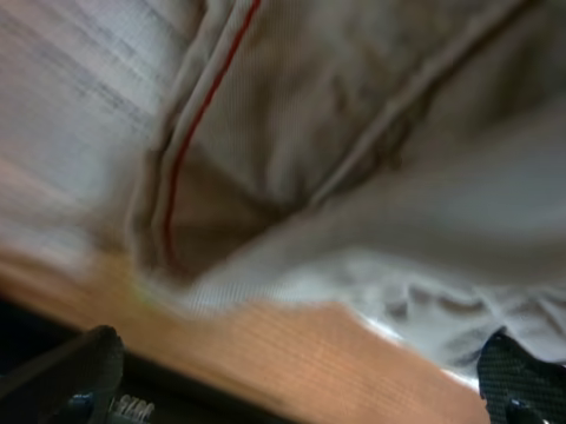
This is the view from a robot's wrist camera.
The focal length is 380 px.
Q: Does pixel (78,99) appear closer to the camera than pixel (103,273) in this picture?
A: Yes.
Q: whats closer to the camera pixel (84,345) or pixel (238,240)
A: Pixel (84,345).
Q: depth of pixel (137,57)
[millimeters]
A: 74 mm.
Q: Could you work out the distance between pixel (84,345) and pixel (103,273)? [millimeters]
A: 55 mm.
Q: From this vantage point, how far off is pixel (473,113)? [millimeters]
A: 71 mm.
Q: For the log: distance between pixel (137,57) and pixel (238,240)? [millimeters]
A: 54 mm.
